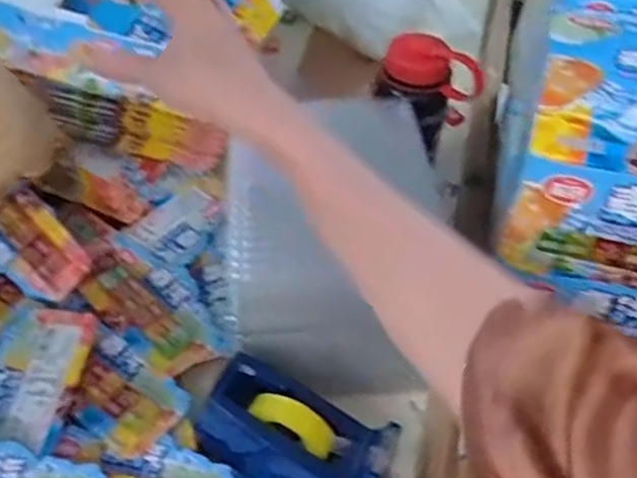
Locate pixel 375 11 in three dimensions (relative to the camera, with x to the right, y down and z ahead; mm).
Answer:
(64, -254, 763)

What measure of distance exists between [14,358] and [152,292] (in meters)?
0.12

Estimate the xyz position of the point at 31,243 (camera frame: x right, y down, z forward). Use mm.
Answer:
(-222, 3, 523)

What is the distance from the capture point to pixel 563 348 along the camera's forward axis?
0.32 meters

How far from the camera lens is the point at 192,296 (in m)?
0.58

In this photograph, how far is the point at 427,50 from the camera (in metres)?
0.57

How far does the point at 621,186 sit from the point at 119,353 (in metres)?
0.38

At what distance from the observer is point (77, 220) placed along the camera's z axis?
0.59 m

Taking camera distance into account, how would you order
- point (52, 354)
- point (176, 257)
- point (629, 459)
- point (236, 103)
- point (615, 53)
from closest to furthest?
point (629, 459) → point (236, 103) → point (615, 53) → point (52, 354) → point (176, 257)

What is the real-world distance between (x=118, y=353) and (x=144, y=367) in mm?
25

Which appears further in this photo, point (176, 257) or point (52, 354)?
point (176, 257)

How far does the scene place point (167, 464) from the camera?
47.9 cm

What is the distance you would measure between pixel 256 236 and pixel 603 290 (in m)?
0.23

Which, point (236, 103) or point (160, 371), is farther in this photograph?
point (160, 371)

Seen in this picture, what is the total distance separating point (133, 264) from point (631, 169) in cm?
39.7

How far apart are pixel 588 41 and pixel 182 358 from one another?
371 mm

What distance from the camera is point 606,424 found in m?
0.29

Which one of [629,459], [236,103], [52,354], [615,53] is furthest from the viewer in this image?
[52,354]

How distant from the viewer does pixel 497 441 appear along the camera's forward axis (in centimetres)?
31.9

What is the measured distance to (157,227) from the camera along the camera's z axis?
62.7 cm

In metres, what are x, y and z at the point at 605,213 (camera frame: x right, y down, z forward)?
(0.166, -0.015, 0.405)

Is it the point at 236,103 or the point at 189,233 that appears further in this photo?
the point at 189,233

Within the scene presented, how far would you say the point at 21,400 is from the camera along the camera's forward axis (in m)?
0.48
